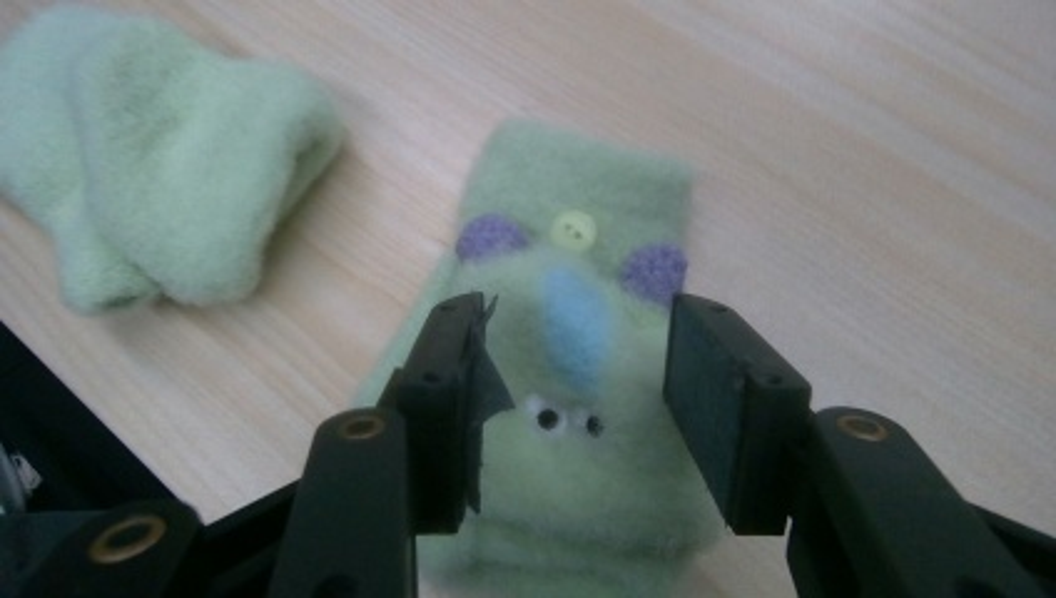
Please report the distance between the lens and the purple pompom at pixel [653, 267]. Measure in cm. Return JSON. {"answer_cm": 12.9}
How far away from the viewer does the decorated green mitten at pixel [591, 526] sit? Measure in cm. Return JSON. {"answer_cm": 10.1}
Teleop here, how wide is the purple pompom at pixel [653, 267] so I can set the jaws? Measure in cm. Return JSON. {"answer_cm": 1.5}
What depth does the camera see the small yellow button at pixel [574, 230] at? Measure in cm. Return JSON. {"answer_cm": 13.8}
